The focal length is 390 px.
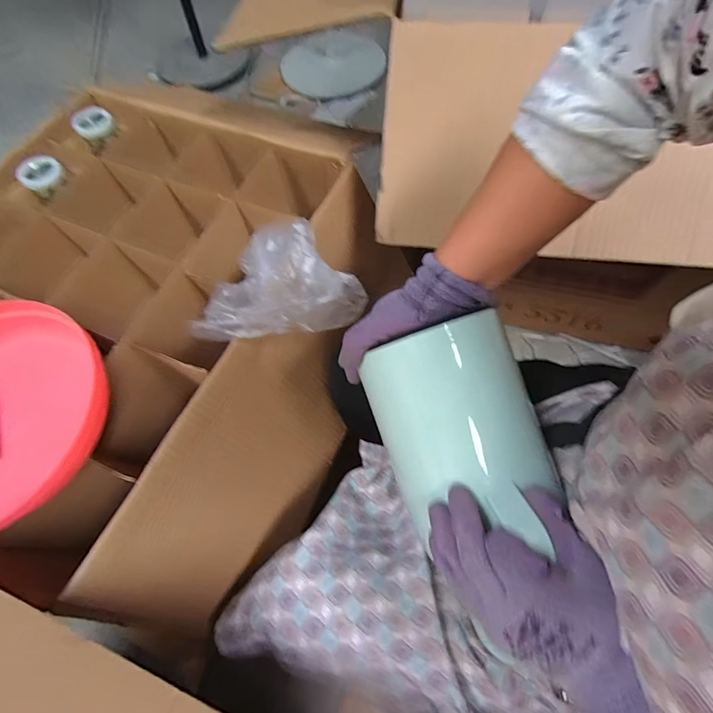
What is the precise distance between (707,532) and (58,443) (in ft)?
1.652

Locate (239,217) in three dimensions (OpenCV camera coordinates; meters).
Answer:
(-0.165, -0.196, 0.543)

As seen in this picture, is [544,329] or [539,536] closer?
[539,536]

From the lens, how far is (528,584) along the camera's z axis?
0.749ft

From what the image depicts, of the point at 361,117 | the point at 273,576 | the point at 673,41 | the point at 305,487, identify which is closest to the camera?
the point at 673,41

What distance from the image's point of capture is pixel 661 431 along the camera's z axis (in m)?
0.202

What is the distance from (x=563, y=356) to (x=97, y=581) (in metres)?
0.955

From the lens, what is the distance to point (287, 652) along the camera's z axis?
1.146 feet

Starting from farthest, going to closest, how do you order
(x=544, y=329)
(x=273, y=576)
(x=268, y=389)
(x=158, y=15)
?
1. (x=158, y=15)
2. (x=544, y=329)
3. (x=268, y=389)
4. (x=273, y=576)

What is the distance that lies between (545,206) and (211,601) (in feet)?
1.587

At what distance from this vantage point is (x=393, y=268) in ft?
2.390

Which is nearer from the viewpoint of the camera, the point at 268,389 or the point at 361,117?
the point at 268,389

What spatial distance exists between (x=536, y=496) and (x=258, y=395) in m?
0.306

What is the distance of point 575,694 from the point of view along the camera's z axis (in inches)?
8.82

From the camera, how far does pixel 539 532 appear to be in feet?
0.854

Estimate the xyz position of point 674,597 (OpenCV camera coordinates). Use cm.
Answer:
(14.3, 10.8, 17.4)

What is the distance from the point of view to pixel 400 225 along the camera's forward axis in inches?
18.78

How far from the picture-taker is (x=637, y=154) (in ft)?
0.777

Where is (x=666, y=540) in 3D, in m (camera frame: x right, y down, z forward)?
(0.144, 0.085, 0.180)

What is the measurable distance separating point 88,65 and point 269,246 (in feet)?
5.256

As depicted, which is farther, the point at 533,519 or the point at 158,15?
the point at 158,15

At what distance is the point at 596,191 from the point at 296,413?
38.6cm

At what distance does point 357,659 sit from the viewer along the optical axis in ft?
1.093
